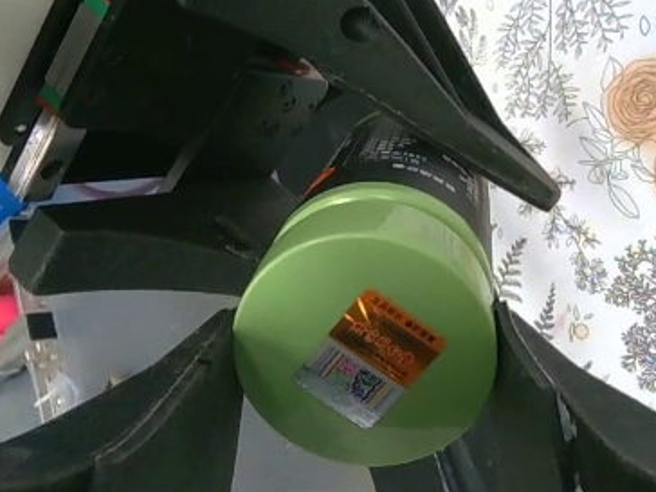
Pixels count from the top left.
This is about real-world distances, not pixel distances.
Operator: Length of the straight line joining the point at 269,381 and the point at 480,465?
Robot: Somewhere around 293 mm.
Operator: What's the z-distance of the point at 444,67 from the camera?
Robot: Approximately 209 mm.
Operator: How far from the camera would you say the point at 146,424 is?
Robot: Looks like 88 mm.
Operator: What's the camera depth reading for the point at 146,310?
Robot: Close to 636 mm.
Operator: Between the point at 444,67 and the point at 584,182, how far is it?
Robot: roughly 167 mm
